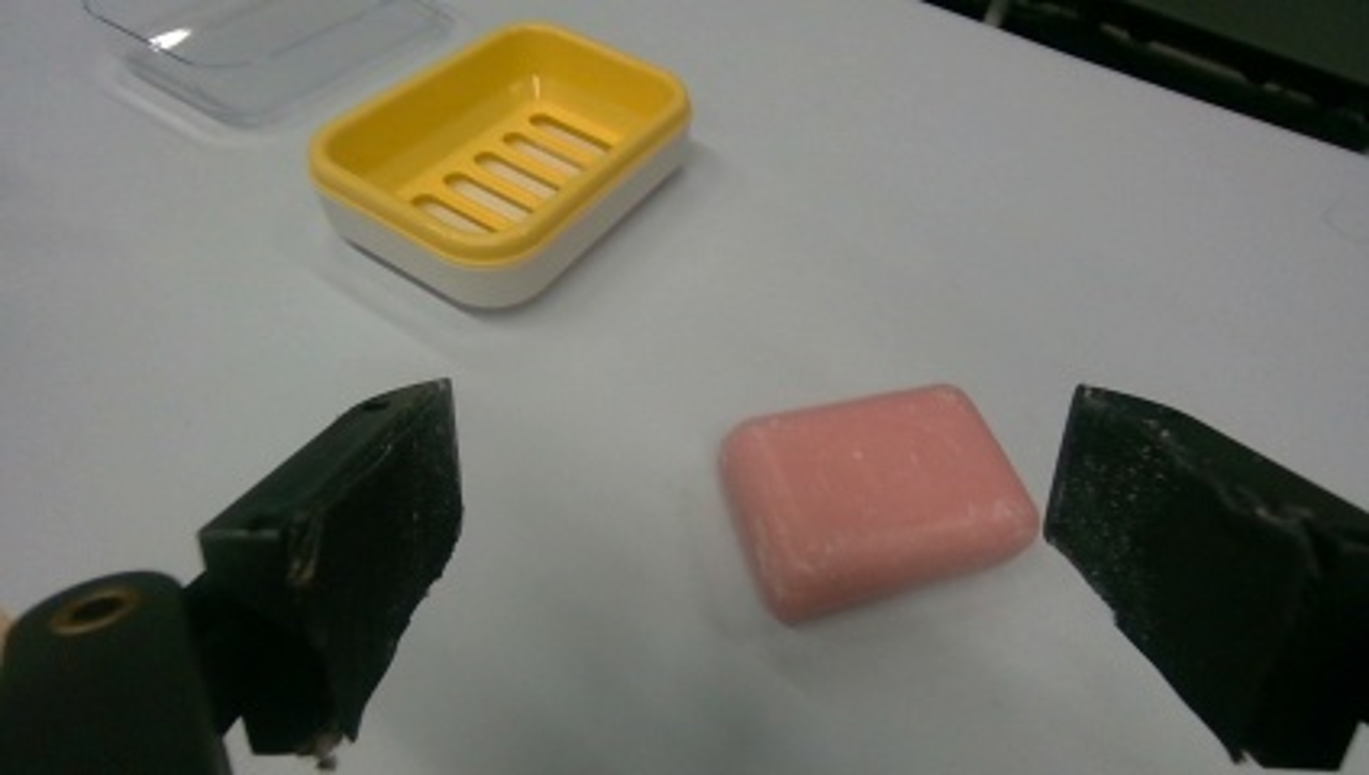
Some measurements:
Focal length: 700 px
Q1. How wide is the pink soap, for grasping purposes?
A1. 53 mm.

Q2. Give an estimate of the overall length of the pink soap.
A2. 79 mm.

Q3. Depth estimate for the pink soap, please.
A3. 186 mm.

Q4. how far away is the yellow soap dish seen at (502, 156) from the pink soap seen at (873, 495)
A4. 197 mm.

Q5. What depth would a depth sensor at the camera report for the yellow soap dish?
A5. 281 mm.

